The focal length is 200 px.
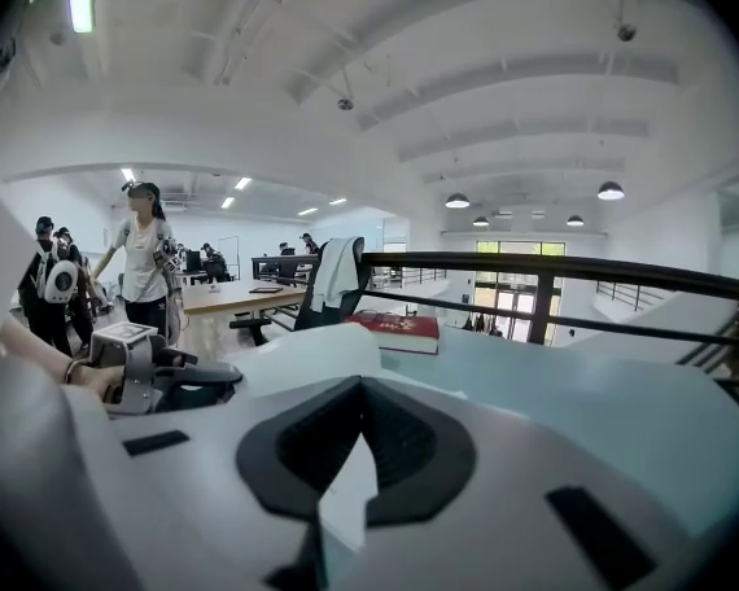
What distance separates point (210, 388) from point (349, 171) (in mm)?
4390

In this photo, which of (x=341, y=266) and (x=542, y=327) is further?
(x=341, y=266)

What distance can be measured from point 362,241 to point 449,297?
6.77 metres

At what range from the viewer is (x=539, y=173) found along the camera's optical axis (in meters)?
3.41

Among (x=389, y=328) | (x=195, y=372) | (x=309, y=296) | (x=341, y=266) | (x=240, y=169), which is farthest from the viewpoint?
(x=240, y=169)

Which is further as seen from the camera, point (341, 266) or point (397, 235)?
point (397, 235)

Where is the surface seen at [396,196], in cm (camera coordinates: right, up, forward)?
(69.4, 257.4, 470.2)

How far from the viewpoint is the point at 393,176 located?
14.494 ft

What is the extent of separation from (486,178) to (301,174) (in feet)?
15.28

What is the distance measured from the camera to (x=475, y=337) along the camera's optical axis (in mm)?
572

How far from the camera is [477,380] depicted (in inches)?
14.38

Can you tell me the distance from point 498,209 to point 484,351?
246.83 inches

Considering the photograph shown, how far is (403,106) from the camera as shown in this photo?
8.198ft

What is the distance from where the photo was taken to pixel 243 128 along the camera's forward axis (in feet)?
6.82

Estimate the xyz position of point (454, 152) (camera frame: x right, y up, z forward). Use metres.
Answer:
(1.948, 3.242, 3.613)

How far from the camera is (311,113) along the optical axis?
251.0cm

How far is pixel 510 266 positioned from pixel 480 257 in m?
0.12

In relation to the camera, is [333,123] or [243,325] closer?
[243,325]

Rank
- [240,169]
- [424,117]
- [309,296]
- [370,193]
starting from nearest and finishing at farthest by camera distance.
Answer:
1. [309,296]
2. [240,169]
3. [424,117]
4. [370,193]

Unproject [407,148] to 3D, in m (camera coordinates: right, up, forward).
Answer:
(0.902, 3.431, 3.845)

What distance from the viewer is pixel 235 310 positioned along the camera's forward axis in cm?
102.9

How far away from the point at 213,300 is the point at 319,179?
3161 mm

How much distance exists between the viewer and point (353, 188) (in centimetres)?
384.5
